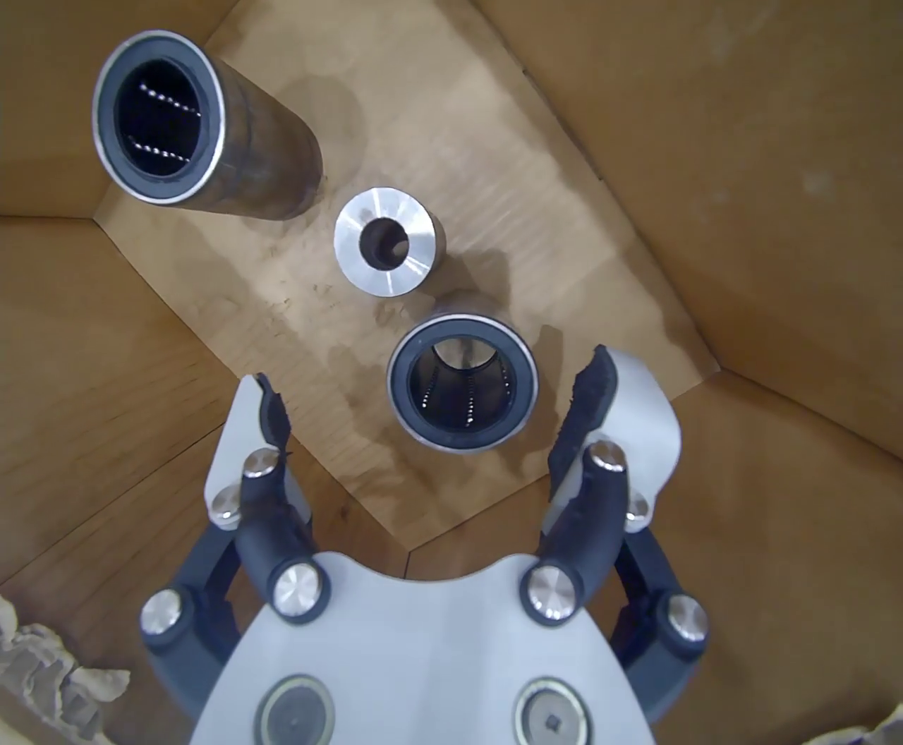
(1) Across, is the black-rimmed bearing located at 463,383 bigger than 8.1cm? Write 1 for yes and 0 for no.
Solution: 0
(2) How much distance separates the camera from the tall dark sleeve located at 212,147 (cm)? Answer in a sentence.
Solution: The tall dark sleeve located at 212,147 lies at roughly 9.6cm from the camera.
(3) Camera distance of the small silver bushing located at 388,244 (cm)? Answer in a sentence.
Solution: The distance between the lens and the small silver bushing located at 388,244 is 14.3cm.
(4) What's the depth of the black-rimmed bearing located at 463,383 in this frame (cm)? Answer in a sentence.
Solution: The black-rimmed bearing located at 463,383 has a depth from the camera of 16.1cm.
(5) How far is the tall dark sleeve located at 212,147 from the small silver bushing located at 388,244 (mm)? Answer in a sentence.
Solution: The estimated distance from the small silver bushing located at 388,244 to the tall dark sleeve located at 212,147 is 67mm.
